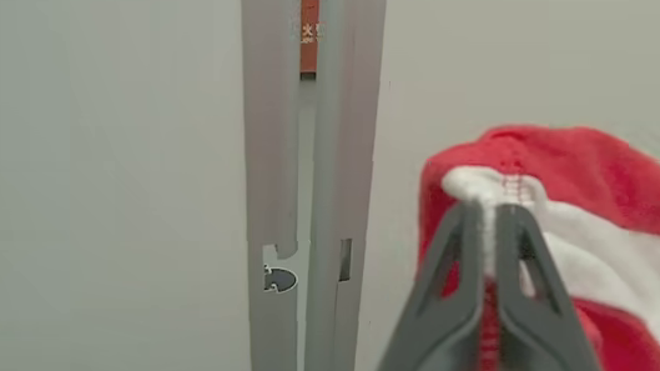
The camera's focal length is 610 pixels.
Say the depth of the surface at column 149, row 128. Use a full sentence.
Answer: Measured from the camera, the surface at column 149, row 128 is 14.4 inches away.
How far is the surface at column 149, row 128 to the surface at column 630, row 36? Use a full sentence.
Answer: The surface at column 630, row 36 lies at a distance from the surface at column 149, row 128 of about 13.2 inches.
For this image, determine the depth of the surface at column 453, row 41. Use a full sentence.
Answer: The surface at column 453, row 41 appears at a camera distance of 15.3 inches.
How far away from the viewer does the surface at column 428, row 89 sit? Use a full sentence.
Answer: The surface at column 428, row 89 lies at roughly 15.7 inches from the camera.
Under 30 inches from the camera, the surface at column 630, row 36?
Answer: yes
